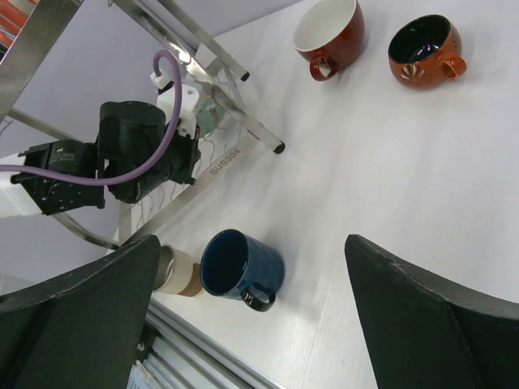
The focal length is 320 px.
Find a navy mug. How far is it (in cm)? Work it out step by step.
Position in the image: (229, 275)
Endpoints: (204, 254), (280, 286)
Apparent size = sqrt((280 - 204)^2 + (286 - 254)^2) = 82 px
Actual size ≈ 11.5 cm
Distance from the camera = focal length * actual size / apparent size = 320 * 11.5 / 82 = 44.9 cm
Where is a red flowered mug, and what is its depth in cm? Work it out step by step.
Position in the image: (411, 49)
Endpoints: (415, 20), (435, 85)
Apparent size = sqrt((435 - 415)^2 + (85 - 20)^2) = 68 px
Actual size ≈ 8.9 cm
Distance from the camera = focal length * actual size / apparent size = 320 * 8.9 / 68 = 41.9 cm
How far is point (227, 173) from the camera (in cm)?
62.8
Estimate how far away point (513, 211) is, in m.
0.306
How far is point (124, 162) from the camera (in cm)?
36.6
